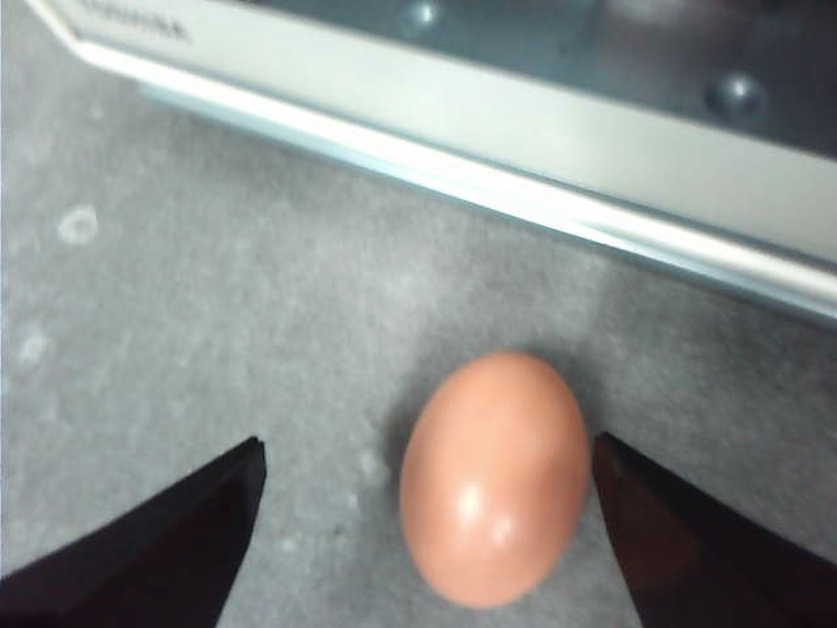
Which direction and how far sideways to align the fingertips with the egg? right: 0.6 inches
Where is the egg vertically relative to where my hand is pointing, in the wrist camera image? down: 0.4 inches
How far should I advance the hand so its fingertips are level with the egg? around 0.2 inches
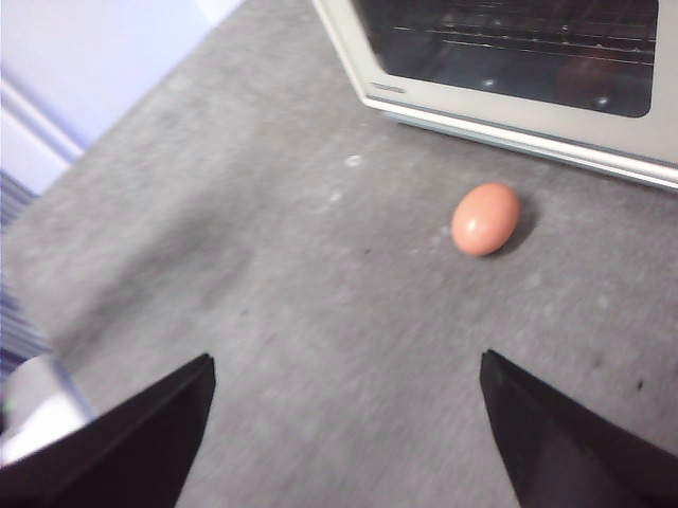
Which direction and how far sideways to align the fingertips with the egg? right: 3.9 inches
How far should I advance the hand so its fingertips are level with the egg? around 8.7 inches
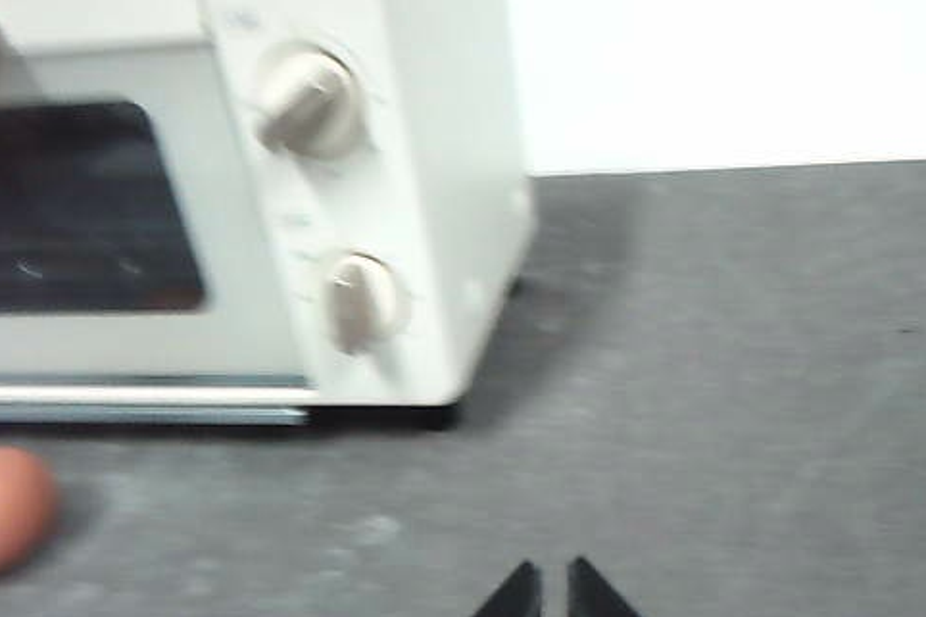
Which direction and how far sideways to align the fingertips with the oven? left: 4.7 inches
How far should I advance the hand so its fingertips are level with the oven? around 9.0 inches
